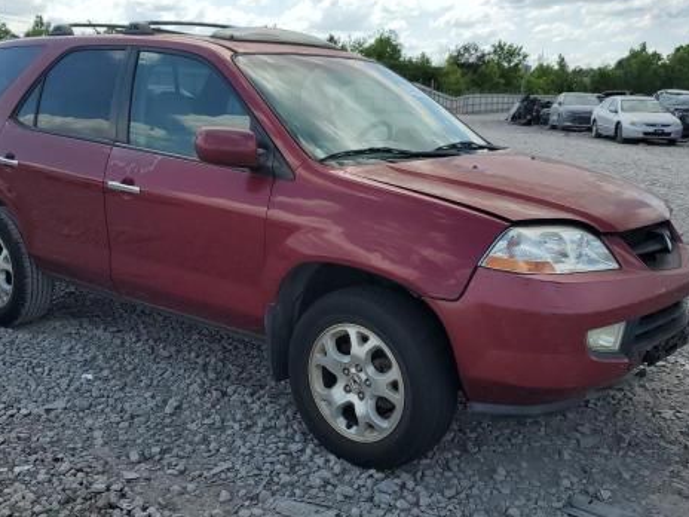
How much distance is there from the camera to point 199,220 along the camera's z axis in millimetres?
4066

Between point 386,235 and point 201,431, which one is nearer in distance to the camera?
point 386,235

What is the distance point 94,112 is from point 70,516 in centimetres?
233

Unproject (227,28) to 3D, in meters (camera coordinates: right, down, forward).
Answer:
(-0.68, -1.34, 4.96)

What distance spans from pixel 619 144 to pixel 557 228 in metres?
21.8

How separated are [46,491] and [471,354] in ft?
6.00

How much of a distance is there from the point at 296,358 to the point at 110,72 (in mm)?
2056

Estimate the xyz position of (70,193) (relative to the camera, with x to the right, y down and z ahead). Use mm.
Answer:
(-1524, -359, 4684)

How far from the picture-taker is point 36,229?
498 centimetres

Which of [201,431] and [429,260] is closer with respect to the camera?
[429,260]

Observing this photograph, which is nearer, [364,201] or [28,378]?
[364,201]

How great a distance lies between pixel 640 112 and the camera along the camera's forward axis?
2421 centimetres

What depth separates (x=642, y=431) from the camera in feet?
13.6

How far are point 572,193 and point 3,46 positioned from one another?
3834 millimetres

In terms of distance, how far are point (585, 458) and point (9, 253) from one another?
354 centimetres

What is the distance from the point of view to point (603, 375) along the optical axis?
3.36m

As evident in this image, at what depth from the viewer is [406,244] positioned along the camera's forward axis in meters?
3.39

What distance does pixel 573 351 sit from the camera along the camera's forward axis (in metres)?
3.27

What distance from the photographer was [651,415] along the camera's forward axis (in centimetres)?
431

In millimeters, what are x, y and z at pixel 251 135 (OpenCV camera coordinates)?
(-411, -541, 3742)

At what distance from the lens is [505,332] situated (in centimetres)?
324
